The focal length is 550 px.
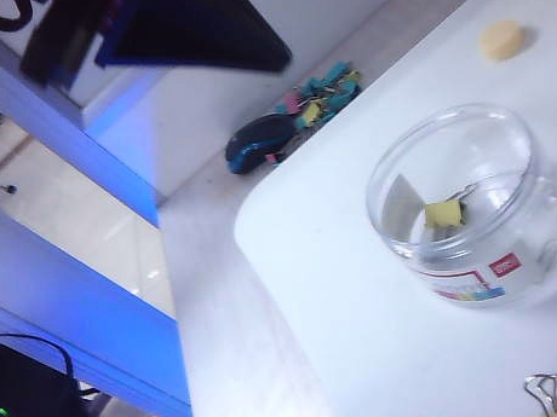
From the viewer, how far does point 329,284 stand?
0.403 metres

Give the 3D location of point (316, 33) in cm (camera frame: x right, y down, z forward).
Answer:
(4.9, -22.5, 71.1)

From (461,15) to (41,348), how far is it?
0.686m

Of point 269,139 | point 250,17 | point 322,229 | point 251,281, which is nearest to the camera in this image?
point 250,17

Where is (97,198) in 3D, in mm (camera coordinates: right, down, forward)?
(-996, -52, 3082)

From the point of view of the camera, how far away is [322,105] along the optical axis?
0.640m

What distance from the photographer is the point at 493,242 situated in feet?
0.890

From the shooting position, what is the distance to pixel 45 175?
12.806ft

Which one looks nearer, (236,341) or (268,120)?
(236,341)

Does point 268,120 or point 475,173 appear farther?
point 268,120

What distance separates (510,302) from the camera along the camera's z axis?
0.994 ft

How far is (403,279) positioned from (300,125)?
33.8cm

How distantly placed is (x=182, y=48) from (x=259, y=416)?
318 mm

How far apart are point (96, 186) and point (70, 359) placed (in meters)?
2.530

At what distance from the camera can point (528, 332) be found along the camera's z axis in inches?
11.27

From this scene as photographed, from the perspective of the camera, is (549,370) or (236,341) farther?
(236,341)

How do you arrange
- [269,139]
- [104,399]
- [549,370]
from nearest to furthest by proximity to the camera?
[549,370] → [269,139] → [104,399]

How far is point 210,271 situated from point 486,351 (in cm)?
37.2

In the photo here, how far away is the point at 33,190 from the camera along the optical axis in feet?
12.793

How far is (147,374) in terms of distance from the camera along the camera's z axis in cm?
87.8

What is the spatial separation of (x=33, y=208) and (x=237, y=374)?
354.6 cm

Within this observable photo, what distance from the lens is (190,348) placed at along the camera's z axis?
1.827 feet

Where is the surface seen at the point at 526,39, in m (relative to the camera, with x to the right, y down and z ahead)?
(0.191, -0.130, 0.423)
